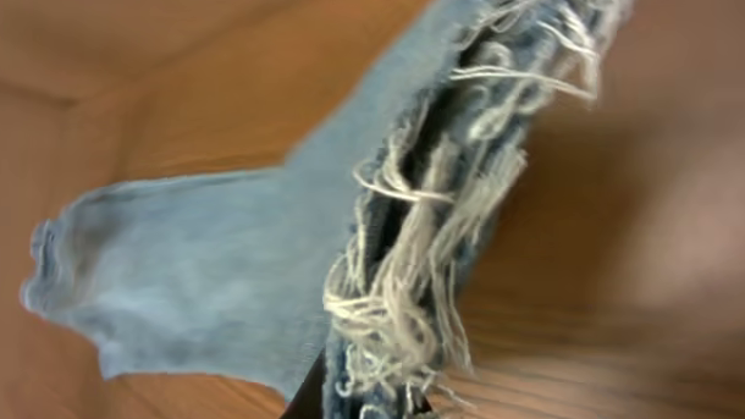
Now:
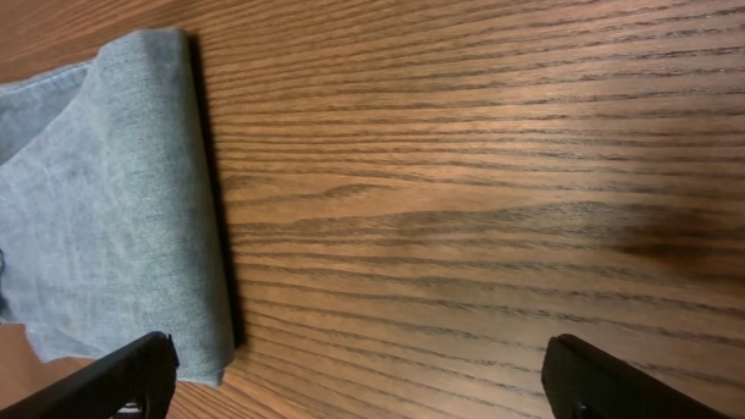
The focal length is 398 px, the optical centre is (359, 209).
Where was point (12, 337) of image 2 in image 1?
[72, 363]
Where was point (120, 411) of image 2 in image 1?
on the gripper
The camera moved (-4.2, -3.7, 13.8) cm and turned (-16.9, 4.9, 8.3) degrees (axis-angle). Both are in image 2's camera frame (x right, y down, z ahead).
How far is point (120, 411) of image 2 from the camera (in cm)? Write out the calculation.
Same point in image 1: it moves with the camera, so can't triangulate
Depth by eye ≈ 7.7 cm
